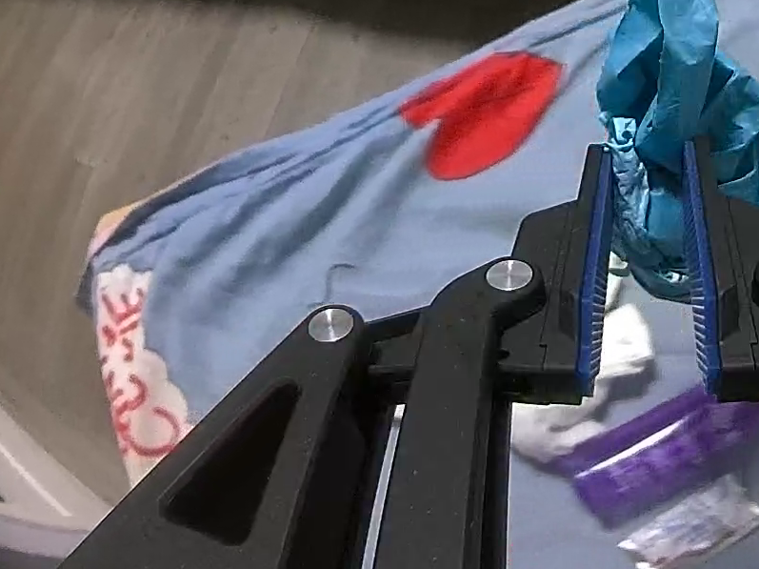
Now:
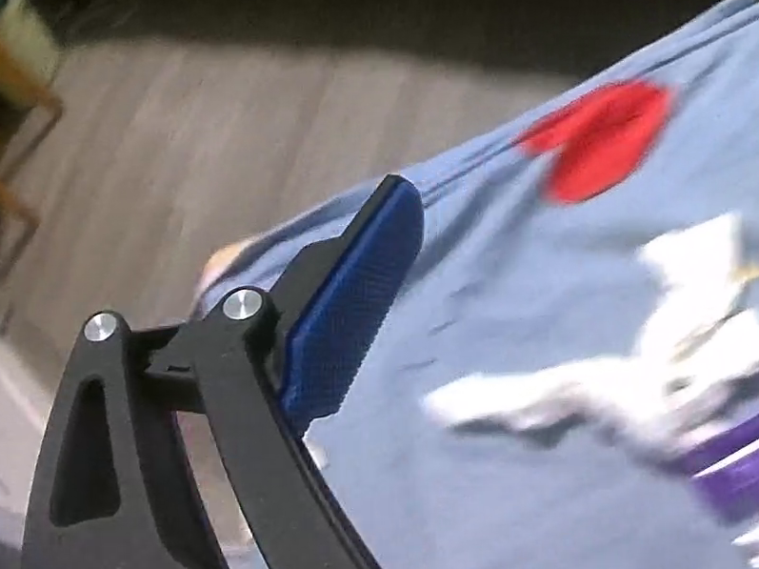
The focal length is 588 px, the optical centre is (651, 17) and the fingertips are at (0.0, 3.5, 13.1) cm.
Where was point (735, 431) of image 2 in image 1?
[613, 433]
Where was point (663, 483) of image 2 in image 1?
[540, 483]
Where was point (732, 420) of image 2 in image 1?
[610, 422]
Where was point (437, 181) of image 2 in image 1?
[317, 149]
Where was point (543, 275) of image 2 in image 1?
[417, 255]
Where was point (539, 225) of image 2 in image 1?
[415, 201]
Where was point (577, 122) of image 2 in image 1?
[462, 94]
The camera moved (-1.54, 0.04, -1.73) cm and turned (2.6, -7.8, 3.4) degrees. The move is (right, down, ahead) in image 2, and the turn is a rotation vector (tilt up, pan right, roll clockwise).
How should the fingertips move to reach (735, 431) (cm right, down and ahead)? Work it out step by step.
In image 1: (613, 433)
Lens distortion: too large to triangulate
Estimated depth ≈ 20.1 cm
Right of the camera ≈ 3.6 cm
Down from the camera ≈ 17.5 cm
From the fingertips = (right, down, depth) - fingertips = (3.6, 17.5, 20.1) - (0.0, 3.5, 13.1) = (3.6, 14.0, 7.0) cm
Between the fingers? no
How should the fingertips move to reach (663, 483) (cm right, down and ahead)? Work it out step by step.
In image 1: (540, 483)
Lens distortion: too large to triangulate
Estimated depth ≈ 20.5 cm
Right of the camera ≈ 0.6 cm
Down from the camera ≈ 21.2 cm
From the fingertips = (right, down, depth) - fingertips = (0.6, 21.2, 20.5) - (0.0, 3.5, 13.1) = (0.6, 17.7, 7.4) cm
Between the fingers? no
